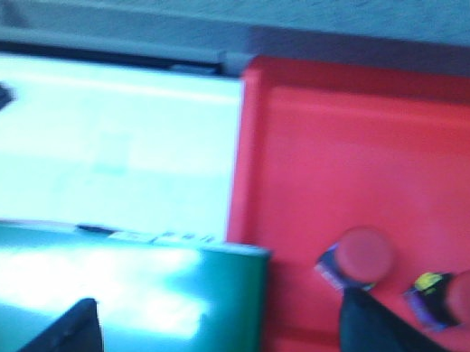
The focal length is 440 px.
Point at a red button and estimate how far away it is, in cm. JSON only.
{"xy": [365, 252], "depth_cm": 29.0}
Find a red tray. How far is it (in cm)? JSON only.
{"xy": [399, 152], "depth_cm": 38.6}
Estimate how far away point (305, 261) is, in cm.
36.6
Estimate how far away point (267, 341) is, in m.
0.325
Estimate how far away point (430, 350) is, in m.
0.082
